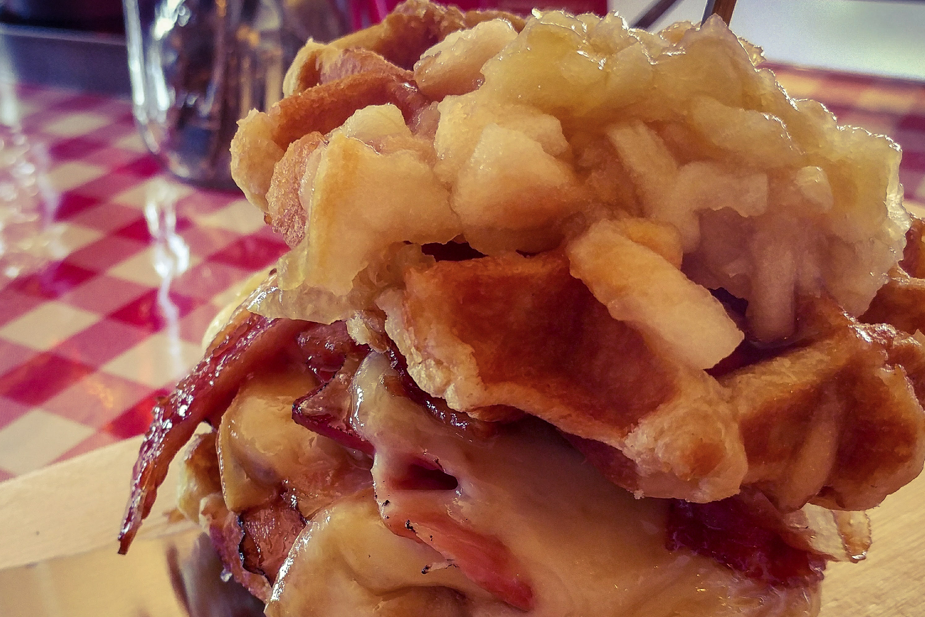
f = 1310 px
How far is pixel <692, 65> from the waffle sandwich at <559, 372>?
Answer:
approx. 2.0 inches
Estimate the camera's range to the top waffle at <613, 247>.
Answer:
approx. 7.8 inches
Give the depth of the golden waffle at <582, 347> relative to the camera.
Answer:
approx. 8.1 inches
Give me the depth of the waffle sandwich.
Answer:
approx. 8.1 inches
Pixel <658, 538> — depth?
Answer:
approx. 8.9 inches
What's the 3D distance the top waffle at <613, 247> to the golden waffle at <582, 347>?
Answer:
approx. 0.7 inches
How far does pixel <550, 487> sit from pixel <658, 538>?
Answer:
approx. 0.8 inches
Which is nearer to us in this shot, pixel <896, 559> or pixel <692, 65>?
Answer:
pixel <692, 65>
